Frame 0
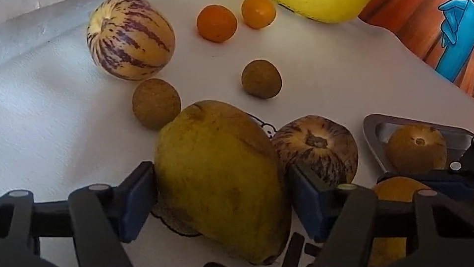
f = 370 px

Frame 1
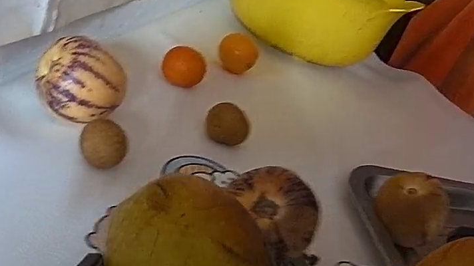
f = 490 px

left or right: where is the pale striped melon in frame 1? Left.
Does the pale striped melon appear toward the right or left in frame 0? Left.
